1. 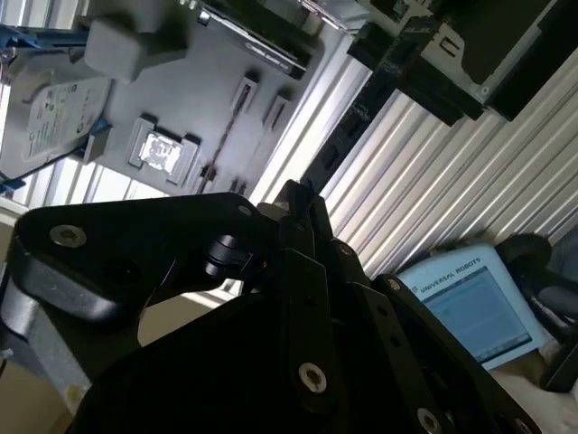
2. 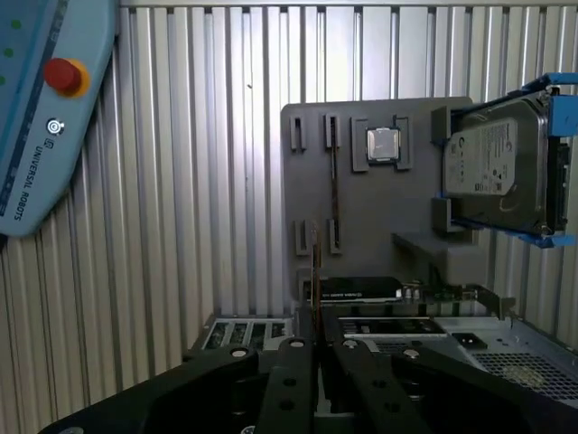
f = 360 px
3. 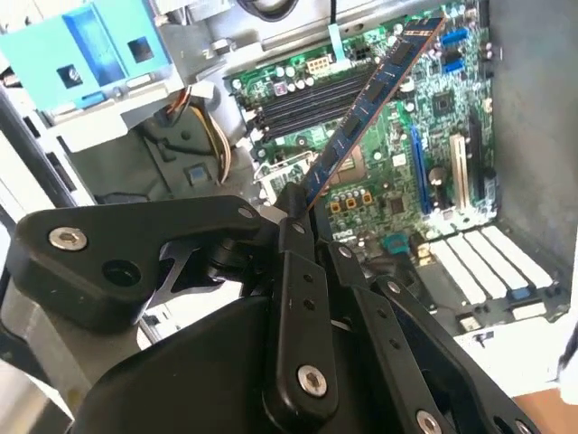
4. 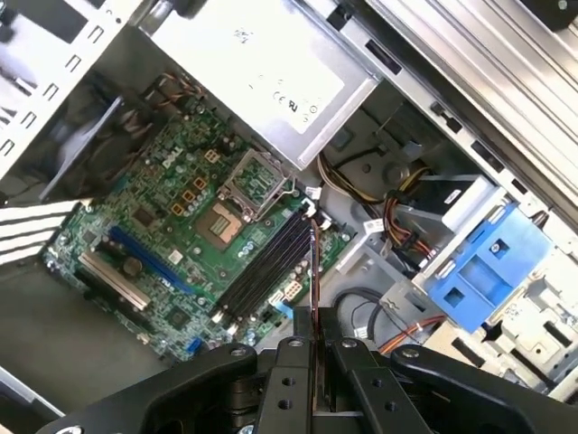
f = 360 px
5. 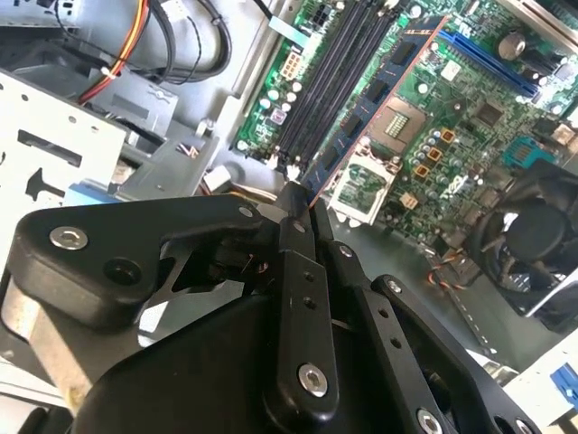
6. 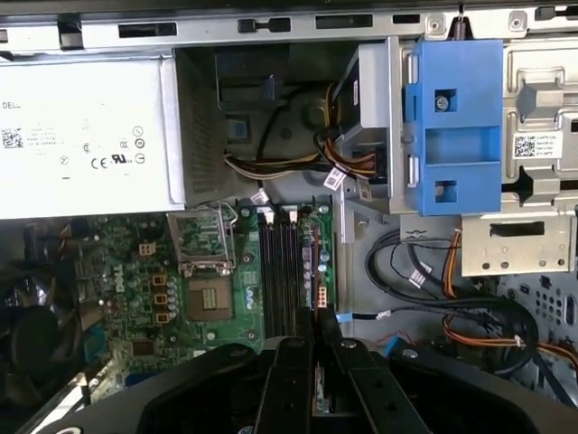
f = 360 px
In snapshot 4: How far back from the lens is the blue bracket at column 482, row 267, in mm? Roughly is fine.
240
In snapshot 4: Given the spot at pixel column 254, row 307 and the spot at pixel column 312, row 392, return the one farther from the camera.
spot at pixel column 254, row 307
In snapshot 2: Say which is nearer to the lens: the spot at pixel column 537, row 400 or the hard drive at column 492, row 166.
spot at pixel column 537, row 400
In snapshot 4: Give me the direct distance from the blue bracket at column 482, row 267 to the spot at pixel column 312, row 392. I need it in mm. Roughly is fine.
194
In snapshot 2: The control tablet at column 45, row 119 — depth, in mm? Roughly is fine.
345
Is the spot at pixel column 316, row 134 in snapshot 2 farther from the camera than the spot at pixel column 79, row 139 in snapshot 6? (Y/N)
Y
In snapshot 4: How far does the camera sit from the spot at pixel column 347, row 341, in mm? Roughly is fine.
124
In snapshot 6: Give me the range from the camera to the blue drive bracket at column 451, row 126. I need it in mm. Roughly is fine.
170
